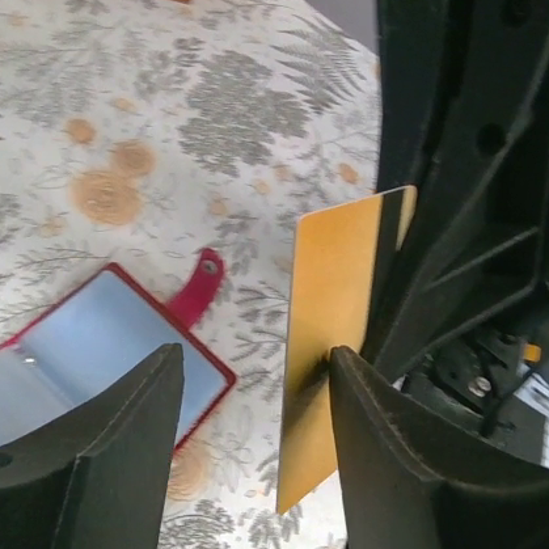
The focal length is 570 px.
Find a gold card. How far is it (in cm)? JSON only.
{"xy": [349, 237], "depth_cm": 13.9}
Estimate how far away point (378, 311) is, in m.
0.161
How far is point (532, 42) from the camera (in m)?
0.143
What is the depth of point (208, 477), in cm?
30.2
